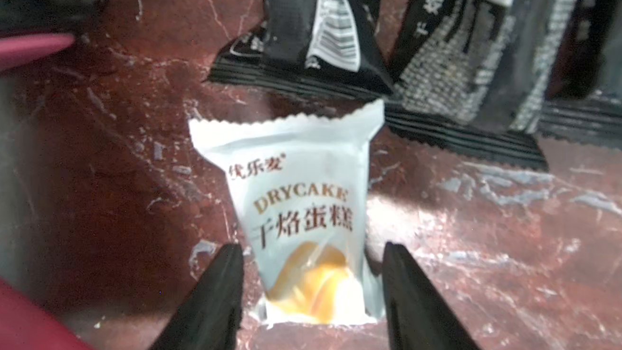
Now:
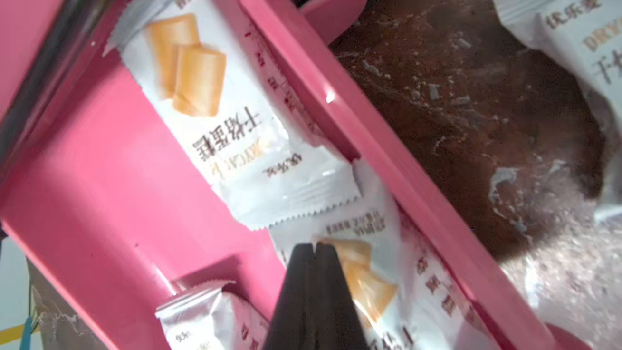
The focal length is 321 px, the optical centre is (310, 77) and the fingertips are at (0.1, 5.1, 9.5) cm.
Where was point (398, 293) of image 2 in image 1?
out of view
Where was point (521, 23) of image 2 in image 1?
[212, 157]
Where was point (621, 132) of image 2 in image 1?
[263, 287]
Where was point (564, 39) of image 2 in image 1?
[239, 194]
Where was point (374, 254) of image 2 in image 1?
out of view
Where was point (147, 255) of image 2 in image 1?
out of view
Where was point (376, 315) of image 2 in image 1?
out of view
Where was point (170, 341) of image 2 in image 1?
out of view
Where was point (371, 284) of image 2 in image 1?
out of view
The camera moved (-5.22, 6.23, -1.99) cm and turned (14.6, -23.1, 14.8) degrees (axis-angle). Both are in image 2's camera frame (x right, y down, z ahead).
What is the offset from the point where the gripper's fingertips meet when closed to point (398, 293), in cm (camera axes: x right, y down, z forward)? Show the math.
Same point in image 1: out of view, so can't triangulate
Estimated depth ≈ 9.7 cm
Right of the camera ≈ 2.7 cm
Down from the camera ≈ 6.1 cm
From the fingertips = (right, down, depth) − fingertips = (2.7, 6.1, 9.7) − (0.1, 5.1, 9.5) = (2.6, 1.0, 0.2) cm
Is that point where the fingertips would close? maybe
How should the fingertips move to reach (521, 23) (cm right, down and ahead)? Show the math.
Same point in image 1: (212, 157)
Lens distortion: small
With the camera's turn undone = (212, 157) rotated by (-14.6, 23.1, -14.8) degrees = (377, 256)
Disparity in y = 256 − 23 = 233 px
Pixels from centre = 256 − 77 = 179 px
Depth = (focal length × move down − pixels from centre × move ahead) / disparity = (321 × 6.23 − 179 × (-1.99)) / 233 = (1999.83 − (-356.21)) / 233 = 2356.04 / 233 = 10.1 cm
Right of the camera = (x − centre x) × depth / focal length = (521 − 310) × 10.1 / 321 = 6.6 cm
Down from the camera = (y − centre y) × depth / focal length = (23 − 77) × 10.1 / 321 = -1.7 cm
From the fingertips = (right, down, depth) − fingertips = (6.6, -1.7, 10.1) − (0.1, 5.1, 9.5) = (6.5, -6.8, 0.6) cm
Is that point where the fingertips would close? no
